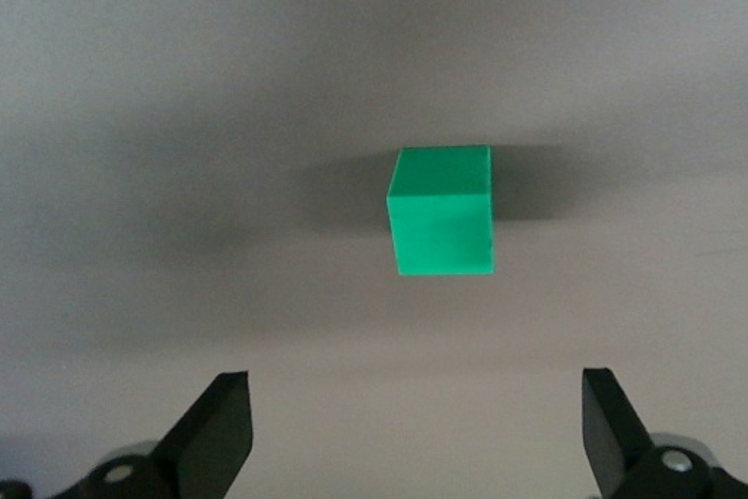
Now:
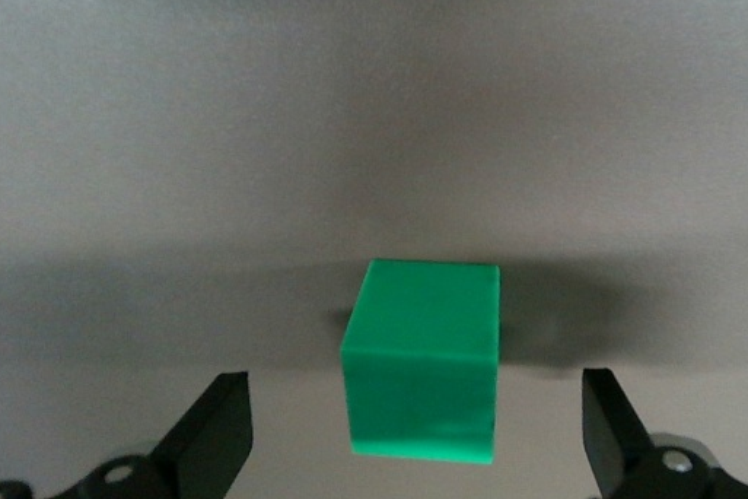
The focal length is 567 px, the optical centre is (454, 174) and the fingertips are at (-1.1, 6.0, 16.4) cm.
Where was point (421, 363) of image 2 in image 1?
[442, 202]
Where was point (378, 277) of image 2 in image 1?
[407, 157]
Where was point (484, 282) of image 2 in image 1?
[480, 155]
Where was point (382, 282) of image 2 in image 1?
[409, 158]
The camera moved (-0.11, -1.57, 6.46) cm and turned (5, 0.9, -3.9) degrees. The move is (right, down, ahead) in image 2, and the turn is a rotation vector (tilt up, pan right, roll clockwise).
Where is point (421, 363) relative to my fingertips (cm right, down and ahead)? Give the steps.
Same point in image 1: (442, 202)
Lens distortion: small
Without the rotation = (442, 202) rotated by (-5, -0.9, 3.9) degrees = (429, 251)
Shift in y = 251 - 363 = -112 px
Pixels from centre = 251 - 174 = 77 px
Depth = (focal length × move down - pixels from centre × move ahead) / shift = (567 × (-1.57) - 77 × 6.46) / (-112) = (-890.19 - 497.42) / (-112) = -1387.61 / (-112) = 12.4 cm
Right of the camera = (x - centre x) × depth / focal length = (421 - 454) × 12.4 / 567 = -0.7 cm
Down from the camera = (y - centre y) × depth / focal length = (363 - 174) × 12.4 / 567 = 4.1 cm
Offset = (right, down, depth) - fingertips = (-0.7, 4.1, 12.4) - (-1.1, 6.0, 16.4) = (0.4, -1.9, -4.0) cm
Between the fingers? no
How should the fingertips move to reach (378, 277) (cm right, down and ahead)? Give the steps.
Same point in image 1: (407, 157)
Lens distortion: small
Without the rotation = (407, 157) rotated by (-5, -0.9, 3.9) degrees = (398, 203)
Shift in y = 203 - 277 = -74 px
Pixels from centre = 203 - 174 = 29 px
Depth = (focal length × move down - pixels from centre × move ahead) / shift = (567 × (-1.57) - 29 × 6.46) / (-74) = (-890.19 - 187.34) / (-74) = -1077.53 / (-74) = 14.6 cm
Right of the camera = (x - centre x) × depth / focal length = (378 - 454) × 14.6 / 567 = -2.0 cm
Down from the camera = (y - centre y) × depth / focal length = (277 - 174) × 14.6 / 567 = 2.7 cm
Offset = (right, down, depth) - fingertips = (-2.0, 2.7, 14.6) - (-1.1, 6.0, 16.4) = (-0.9, -3.3, -1.8) cm
Between the fingers? no
